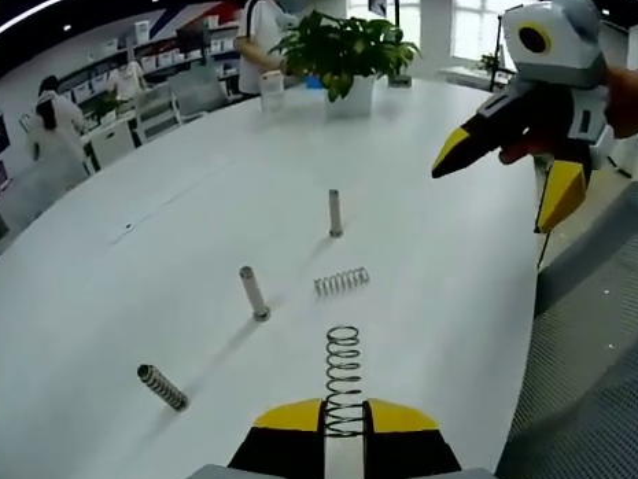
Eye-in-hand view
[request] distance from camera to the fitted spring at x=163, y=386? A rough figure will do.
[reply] The camera is 173 millimetres from the fitted spring at x=163, y=386.
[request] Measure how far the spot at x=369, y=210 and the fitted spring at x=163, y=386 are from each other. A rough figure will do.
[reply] That's roughly 317 millimetres.
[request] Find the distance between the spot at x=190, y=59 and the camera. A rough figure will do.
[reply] It's 4368 millimetres away.
